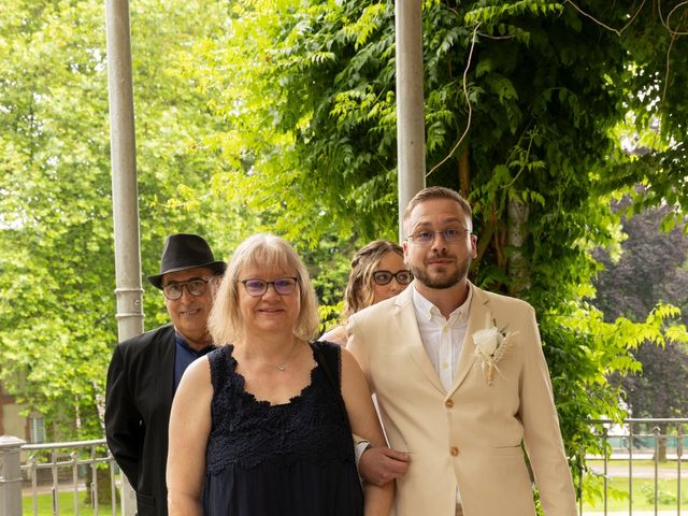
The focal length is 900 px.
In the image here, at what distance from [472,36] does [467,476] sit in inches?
129

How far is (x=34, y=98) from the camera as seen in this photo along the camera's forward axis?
47.8 feet

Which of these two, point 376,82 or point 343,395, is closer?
point 343,395

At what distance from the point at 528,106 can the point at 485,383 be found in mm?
3121

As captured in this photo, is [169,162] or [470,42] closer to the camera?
[470,42]

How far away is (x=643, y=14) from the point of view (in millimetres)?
5020

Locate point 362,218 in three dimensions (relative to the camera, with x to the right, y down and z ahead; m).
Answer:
(0.13, -0.26, 6.03)

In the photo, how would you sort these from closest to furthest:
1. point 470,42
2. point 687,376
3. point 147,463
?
point 147,463 < point 470,42 < point 687,376

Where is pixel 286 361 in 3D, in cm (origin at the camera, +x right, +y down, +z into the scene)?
(-15, 27, 234)

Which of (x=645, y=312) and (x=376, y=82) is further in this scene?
(x=645, y=312)

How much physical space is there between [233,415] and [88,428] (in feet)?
45.7

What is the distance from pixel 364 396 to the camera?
233 centimetres

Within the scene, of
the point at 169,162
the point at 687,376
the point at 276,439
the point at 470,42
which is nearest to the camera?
the point at 276,439

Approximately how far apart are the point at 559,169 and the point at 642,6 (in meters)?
0.99

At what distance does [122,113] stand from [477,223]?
2399 millimetres

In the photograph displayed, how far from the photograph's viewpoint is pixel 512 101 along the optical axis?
501 cm

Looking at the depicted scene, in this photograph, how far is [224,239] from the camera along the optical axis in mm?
14547

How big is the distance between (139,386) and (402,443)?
1102 millimetres

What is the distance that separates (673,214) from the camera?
5461mm

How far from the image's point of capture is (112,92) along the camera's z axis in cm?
388

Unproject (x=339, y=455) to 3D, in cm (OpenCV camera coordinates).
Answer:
(-1, 49, 223)

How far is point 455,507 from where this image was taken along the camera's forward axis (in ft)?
7.65

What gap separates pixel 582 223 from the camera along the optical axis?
5.58m
